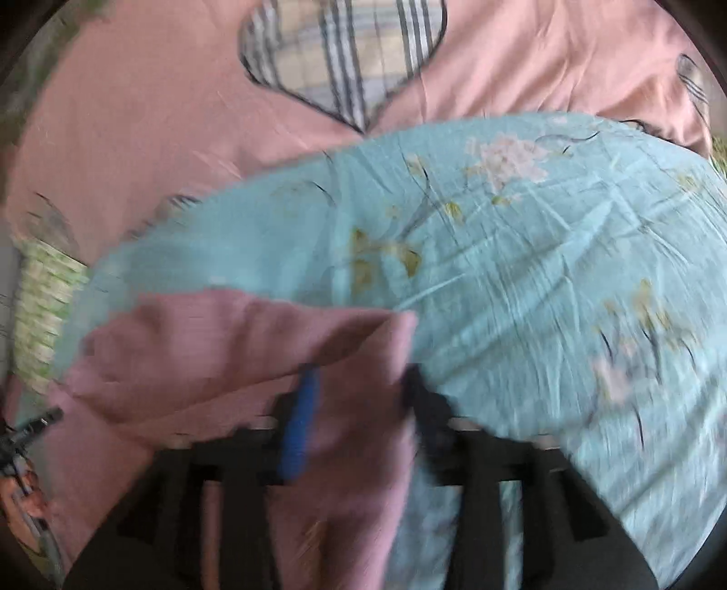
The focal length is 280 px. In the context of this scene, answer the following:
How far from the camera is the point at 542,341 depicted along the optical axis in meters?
0.114

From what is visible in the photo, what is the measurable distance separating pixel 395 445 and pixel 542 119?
0.300m

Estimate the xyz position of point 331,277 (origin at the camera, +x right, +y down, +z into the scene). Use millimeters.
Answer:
(-19, -13, 179)

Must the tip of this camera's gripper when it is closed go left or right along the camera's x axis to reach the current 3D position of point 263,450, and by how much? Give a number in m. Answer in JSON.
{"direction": "left", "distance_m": 0.028}

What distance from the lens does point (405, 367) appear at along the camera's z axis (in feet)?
0.408

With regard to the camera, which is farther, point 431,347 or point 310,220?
point 310,220

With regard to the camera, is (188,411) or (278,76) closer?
(188,411)

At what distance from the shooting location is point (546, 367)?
0.108m

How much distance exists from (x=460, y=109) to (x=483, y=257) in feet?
0.611

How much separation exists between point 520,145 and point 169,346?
0.314m

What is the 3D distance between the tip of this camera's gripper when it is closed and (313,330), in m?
0.036

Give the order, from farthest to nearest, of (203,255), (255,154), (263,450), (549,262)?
(255,154) > (203,255) > (549,262) > (263,450)

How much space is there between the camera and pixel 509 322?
125mm

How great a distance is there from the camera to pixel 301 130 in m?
0.241

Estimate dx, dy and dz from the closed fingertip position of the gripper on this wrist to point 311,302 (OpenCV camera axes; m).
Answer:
(-0.032, -0.034, 0.049)

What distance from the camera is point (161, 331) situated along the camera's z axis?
0.172 meters

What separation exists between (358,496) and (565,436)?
0.098 metres

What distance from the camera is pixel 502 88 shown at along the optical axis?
0.195 metres

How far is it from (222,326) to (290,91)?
0.724ft

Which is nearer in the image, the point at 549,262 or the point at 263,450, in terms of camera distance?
the point at 263,450

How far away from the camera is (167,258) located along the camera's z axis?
0.238m

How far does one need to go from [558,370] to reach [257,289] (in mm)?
194

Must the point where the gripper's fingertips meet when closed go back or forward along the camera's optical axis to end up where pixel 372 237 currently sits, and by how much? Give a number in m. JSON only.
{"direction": "forward", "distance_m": 0.048}

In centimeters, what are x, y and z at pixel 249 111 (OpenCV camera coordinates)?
(-11.0, -18.6, 21.6)

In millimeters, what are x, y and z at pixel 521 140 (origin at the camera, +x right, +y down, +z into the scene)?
(137, -134, 179)

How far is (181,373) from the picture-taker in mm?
159

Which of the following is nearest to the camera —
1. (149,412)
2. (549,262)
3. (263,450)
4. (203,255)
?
(263,450)
